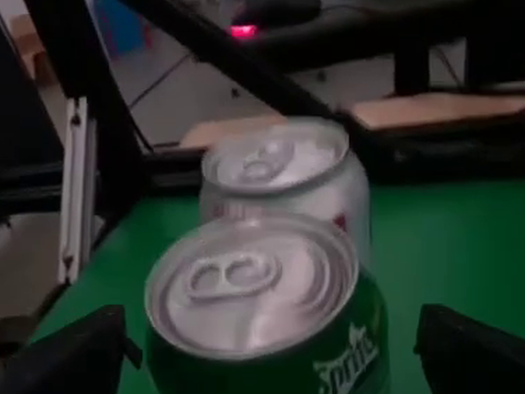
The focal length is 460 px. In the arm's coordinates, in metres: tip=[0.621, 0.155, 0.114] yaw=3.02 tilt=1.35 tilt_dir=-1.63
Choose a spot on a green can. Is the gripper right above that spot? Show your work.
Green can: at (263, 361)
Going straight down, the gripper lands at: (269, 324)
Offset right in the image ≈ -0.002 m
Offset up in the image ≈ -0.017 m
Image right, in the arm's axes = (cos(yaw), sin(yaw)) = (cos(3.02), sin(3.02)) = (-0.993, 0.121)
Image up, in the arm's axes = (-sin(yaw), cos(yaw)) = (-0.121, -0.993)
Move = offset right × image right + offset up × image up = -0.002 × (-0.993, 0.121) + (-0.017) × (-0.121, -0.993) = (0.004, 0.017) m
New position = tip + move = (0.621, 0.155) + (0.004, 0.017) = (0.625, 0.172) m
Length of the move = √(0.004² + 0.017²) = 0.017 m
Lined up (within 0.02 m)? 0.017 < 0.02, so yes
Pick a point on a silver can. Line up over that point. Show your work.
Silver can: at (286, 165)
Going straight down, the gripper lands at: (269, 324)
Offset right in the image ≈ 0.013 m
Offset up in the image ≈ 0.073 m
Image right, in the arm's axes = (cos(yaw), sin(yaw)) = (cos(3.02), sin(3.02)) = (-0.993, 0.121)
Image up, in the arm's axes = (-sin(yaw), cos(yaw)) = (-0.121, -0.993)
Move = offset right × image right + offset up × image up = 0.013 × (-0.993, 0.121) + 0.073 × (-0.121, -0.993) = (-0.022, -0.071) m
New position = tip + move = (0.621, 0.155) + (-0.022, -0.071) = (0.599, 0.084) m
Length of the move = √((-0.022)² + (-0.071)²) = 0.074 m
Lined up already (within 0.02 m)? 0.074 ≥ 0.02, so no
